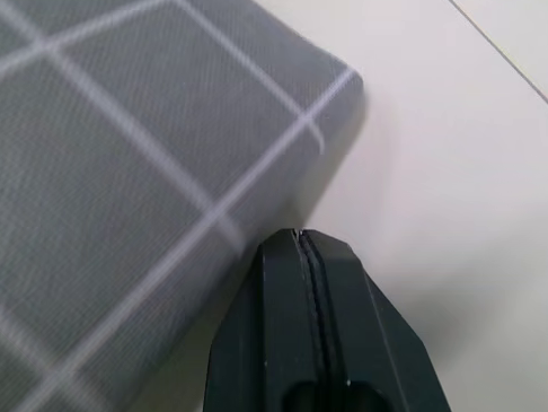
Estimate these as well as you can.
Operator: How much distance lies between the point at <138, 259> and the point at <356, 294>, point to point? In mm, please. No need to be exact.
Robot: roughly 34 mm
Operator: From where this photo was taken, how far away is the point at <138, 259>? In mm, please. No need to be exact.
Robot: roughly 66 mm
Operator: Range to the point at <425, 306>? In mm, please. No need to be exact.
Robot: roughly 106 mm
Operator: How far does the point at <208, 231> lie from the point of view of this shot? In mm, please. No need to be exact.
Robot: roughly 73 mm
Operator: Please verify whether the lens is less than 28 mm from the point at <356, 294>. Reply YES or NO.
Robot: NO
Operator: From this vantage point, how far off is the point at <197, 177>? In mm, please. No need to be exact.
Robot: roughly 75 mm
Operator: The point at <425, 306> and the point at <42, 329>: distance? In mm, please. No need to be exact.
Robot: roughly 82 mm
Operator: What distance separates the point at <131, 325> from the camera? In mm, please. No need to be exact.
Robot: roughly 64 mm
